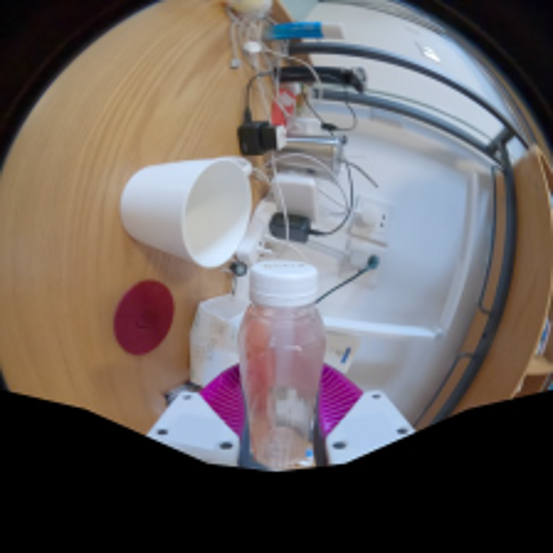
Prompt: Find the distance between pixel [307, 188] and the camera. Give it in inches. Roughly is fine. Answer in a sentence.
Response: In camera coordinates, pixel [307, 188] has a depth of 12 inches.

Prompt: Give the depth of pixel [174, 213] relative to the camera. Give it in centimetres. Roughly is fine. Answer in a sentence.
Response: The distance between the lens and pixel [174, 213] is 11 centimetres.

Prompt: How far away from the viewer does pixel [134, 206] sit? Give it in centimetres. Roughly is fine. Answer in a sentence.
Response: The camera is separated from pixel [134, 206] by 12 centimetres.

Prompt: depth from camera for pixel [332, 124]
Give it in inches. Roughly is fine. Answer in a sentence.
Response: The range from the camera to pixel [332, 124] is 14 inches.

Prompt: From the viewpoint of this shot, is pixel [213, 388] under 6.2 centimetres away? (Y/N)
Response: N

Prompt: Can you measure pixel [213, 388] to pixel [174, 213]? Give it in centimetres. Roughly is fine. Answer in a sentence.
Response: Measured point to point, pixel [213, 388] and pixel [174, 213] are 10 centimetres apart.

